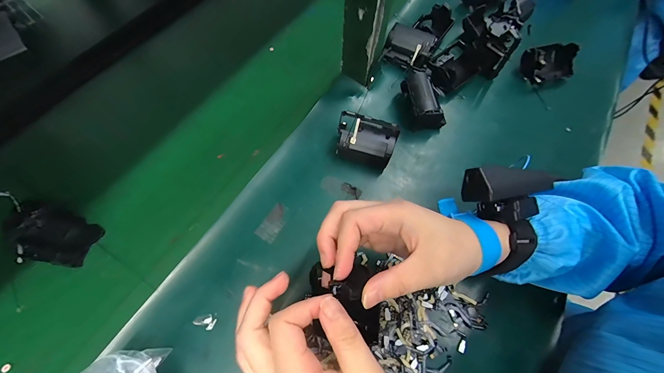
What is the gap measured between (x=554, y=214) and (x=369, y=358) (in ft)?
0.646

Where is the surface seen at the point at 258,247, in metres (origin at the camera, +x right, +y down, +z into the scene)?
(-0.079, 0.066, 0.302)

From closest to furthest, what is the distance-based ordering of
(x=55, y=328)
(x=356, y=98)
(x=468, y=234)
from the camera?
(x=468, y=234)
(x=55, y=328)
(x=356, y=98)

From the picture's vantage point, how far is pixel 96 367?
0.212 meters

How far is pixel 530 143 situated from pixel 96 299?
1.838ft

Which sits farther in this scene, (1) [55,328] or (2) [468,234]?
(1) [55,328]

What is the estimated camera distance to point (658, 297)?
217 millimetres

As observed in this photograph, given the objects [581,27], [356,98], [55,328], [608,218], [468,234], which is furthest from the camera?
[581,27]

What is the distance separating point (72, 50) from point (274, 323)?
86.2cm

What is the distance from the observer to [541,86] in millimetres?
422

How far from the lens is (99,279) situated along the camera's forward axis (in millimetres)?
295

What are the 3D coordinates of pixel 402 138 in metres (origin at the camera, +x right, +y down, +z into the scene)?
(0.093, -0.064, 0.374)

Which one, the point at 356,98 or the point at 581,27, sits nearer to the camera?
the point at 356,98

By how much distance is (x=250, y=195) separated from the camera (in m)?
0.324

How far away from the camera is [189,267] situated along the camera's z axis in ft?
0.938

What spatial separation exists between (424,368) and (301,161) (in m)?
0.250

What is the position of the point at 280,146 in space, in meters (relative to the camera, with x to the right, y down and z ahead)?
(-0.066, -0.051, 0.360)

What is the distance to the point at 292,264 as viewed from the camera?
0.299m

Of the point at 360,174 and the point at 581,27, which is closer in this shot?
the point at 360,174

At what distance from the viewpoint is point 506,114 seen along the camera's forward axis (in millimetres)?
408

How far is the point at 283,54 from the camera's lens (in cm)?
43.0

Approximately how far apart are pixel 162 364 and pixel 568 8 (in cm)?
84.3

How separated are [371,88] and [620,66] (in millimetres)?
829
